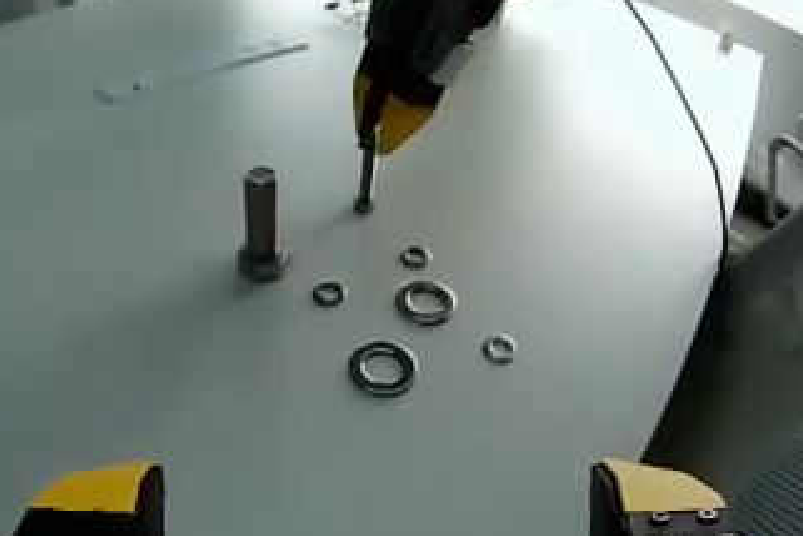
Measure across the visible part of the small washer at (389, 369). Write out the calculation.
Physical size ≈ 3.6 cm
Edges: (348, 369), (416, 369)
Size in pixels = 416 - 348 = 68 px
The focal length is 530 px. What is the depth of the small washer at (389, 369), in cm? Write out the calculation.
Distance from the camera = focal length × physical size / size in pixels = 530 × 3.6 / 68 = 28.1 cm
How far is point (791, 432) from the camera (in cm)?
19.4
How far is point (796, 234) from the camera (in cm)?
30.4
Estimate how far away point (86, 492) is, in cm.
8.8
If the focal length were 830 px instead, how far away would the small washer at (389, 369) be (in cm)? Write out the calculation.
Distance from the camera = focal length × physical size / size in pixels = 830 × 3.6 / 68 = 43.9 cm
